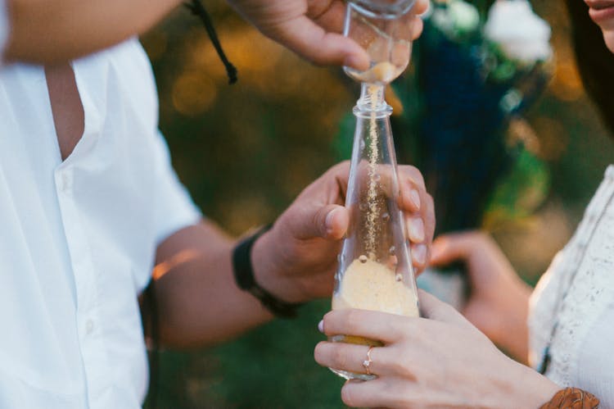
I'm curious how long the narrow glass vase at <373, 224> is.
roughly 19.4 cm
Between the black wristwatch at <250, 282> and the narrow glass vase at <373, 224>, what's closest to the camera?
the narrow glass vase
